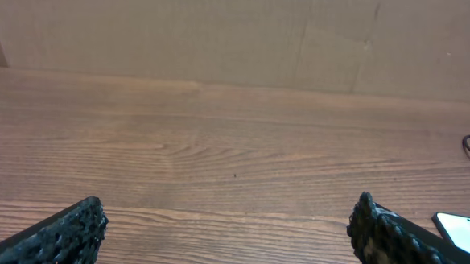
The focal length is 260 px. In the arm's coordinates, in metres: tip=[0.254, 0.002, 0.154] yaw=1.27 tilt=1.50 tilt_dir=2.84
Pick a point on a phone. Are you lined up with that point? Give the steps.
Phone: at (463, 230)
Spot straight below the gripper: below the picture
Gap right in the picture ≈ 0.279 m
Gap up in the picture ≈ 0.127 m
Picture right, in the arm's axes = (cos(yaw), sin(yaw)) = (cos(1.27), sin(1.27)) = (0.296, 0.955)
Picture up, in the arm's axes = (-sin(yaw), cos(yaw)) = (-0.955, 0.296)
Move = gap right × picture right + gap up × picture up = 0.279 × (0.296, 0.955) + 0.127 × (-0.955, 0.296) = (-0.039, 0.304) m
New position = tip + move = (0.254, 0.002) + (-0.039, 0.304) = (0.215, 0.306) m
Length of the move = √((-0.039)² + 0.304²) = 0.306 m
Lined up (within 0.02 m)? 0.306 ≥ 0.02, so no
